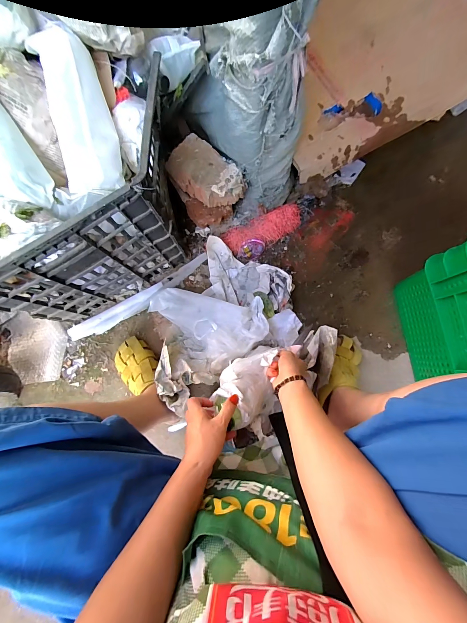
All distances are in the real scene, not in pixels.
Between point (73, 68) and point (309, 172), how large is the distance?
508 millimetres

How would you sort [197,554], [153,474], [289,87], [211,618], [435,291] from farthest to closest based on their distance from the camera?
[435,291], [289,87], [153,474], [197,554], [211,618]

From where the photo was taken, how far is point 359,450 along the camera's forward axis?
1.231ft

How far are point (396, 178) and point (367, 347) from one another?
0.496 meters

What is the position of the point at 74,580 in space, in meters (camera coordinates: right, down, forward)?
(-0.177, 0.298, 0.308)

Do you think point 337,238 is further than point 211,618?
Yes

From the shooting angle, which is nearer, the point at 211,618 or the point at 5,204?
the point at 211,618

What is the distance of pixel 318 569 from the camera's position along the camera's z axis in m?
0.301

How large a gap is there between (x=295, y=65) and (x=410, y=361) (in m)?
0.688

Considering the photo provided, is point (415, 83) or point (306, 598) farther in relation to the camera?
point (415, 83)

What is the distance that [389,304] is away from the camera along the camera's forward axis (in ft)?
2.436

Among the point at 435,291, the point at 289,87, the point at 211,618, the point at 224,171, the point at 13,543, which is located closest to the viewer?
the point at 211,618

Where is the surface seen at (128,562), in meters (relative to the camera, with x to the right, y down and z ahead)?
(-0.115, 0.275, 0.305)

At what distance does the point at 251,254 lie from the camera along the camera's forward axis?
77.5 cm

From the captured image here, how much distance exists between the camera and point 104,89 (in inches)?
21.82

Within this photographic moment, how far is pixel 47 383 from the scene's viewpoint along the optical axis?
81.3cm

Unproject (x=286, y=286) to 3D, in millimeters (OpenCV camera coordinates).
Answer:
(136, -64, 715)

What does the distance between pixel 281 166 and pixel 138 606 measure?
0.774 m

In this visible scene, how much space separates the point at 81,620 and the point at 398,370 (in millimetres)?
752

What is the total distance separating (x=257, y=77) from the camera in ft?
1.416

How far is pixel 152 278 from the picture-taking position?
79.3 centimetres

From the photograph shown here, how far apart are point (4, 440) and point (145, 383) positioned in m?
0.382

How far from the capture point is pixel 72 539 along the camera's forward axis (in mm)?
312
